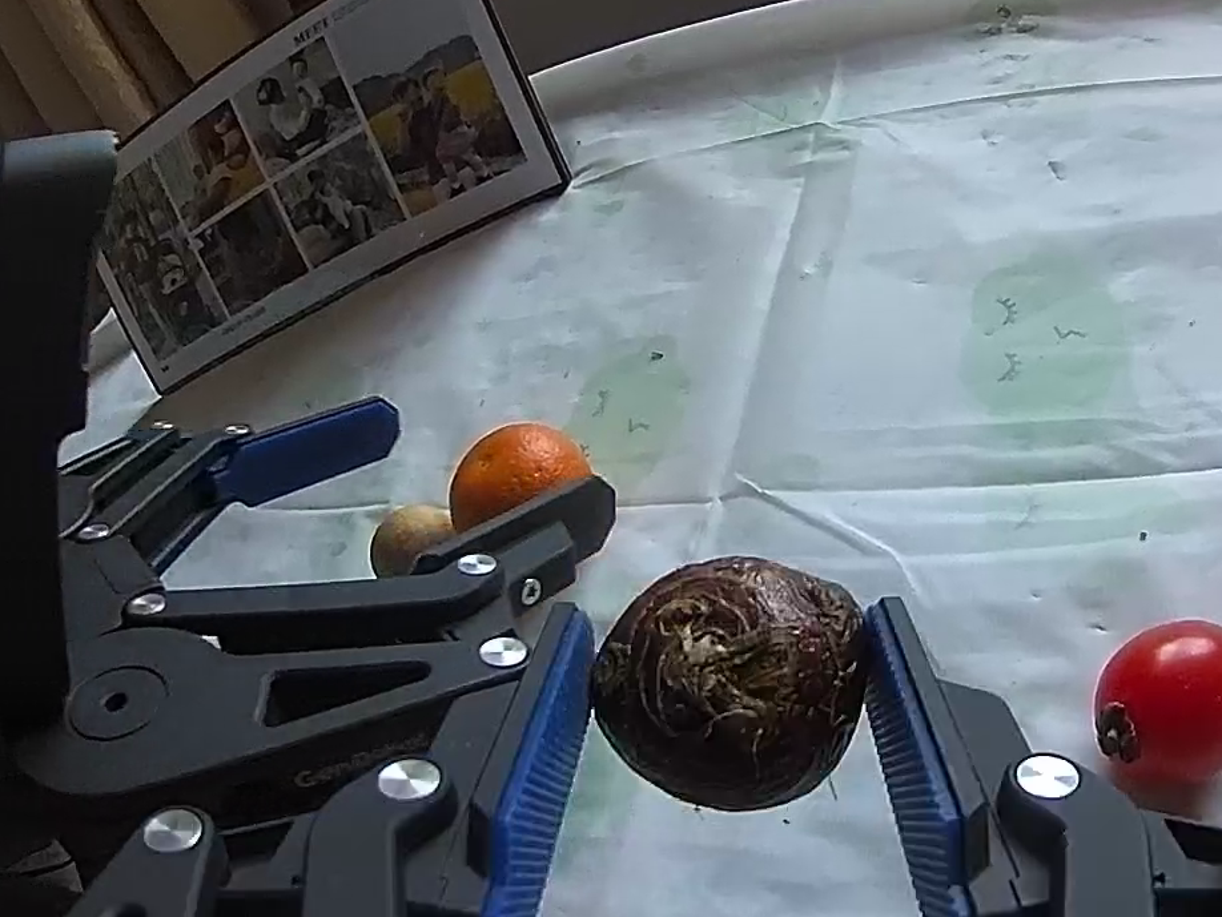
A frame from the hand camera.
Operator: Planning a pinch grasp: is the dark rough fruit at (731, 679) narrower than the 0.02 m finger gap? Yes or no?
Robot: No
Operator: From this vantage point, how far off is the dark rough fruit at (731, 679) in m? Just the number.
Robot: 0.104
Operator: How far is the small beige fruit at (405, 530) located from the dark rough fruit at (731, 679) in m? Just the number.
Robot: 0.136
